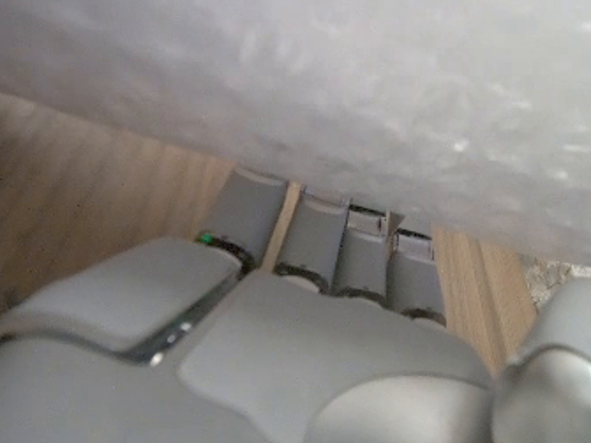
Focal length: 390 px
| depth of pixel x=62, y=168 | 154 mm. |
| viewer distance to pixel x=25, y=235 | 138 mm. |
| pixel x=64, y=255 depth estimate | 142 mm. |
| dist pixel x=193, y=207 to pixel x=64, y=255 | 50 mm. |
